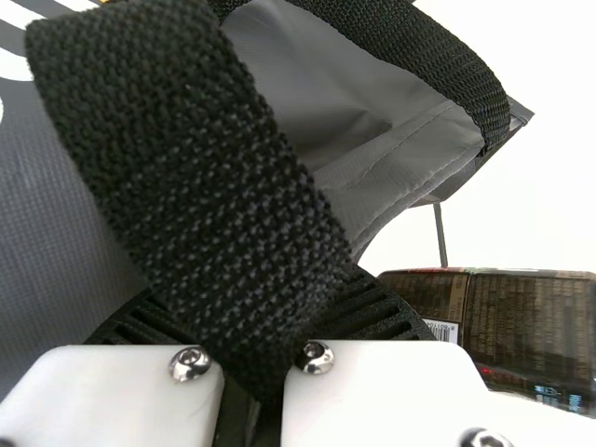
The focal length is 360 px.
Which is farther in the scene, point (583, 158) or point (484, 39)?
point (583, 158)

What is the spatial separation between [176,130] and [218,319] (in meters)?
0.04

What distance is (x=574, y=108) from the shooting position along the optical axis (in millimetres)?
635

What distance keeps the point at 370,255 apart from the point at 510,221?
38.3 cm

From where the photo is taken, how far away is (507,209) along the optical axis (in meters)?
0.66

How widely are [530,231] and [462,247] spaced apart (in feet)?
0.76

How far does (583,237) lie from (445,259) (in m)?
0.30

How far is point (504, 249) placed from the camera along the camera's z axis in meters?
0.62

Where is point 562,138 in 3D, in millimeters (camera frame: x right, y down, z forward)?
(479, -143, 649)

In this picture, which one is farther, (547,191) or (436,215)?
(547,191)

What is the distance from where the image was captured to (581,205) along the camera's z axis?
0.62 metres

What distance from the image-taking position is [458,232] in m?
0.55

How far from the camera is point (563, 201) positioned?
0.64 m

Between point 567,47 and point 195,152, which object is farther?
point 567,47

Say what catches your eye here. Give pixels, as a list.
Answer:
- black strap [201,186]

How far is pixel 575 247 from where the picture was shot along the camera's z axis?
0.62 m

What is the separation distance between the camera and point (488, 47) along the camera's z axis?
457 millimetres

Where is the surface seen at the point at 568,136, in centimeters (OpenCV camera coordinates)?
(48.4, -14.6, 64.3)
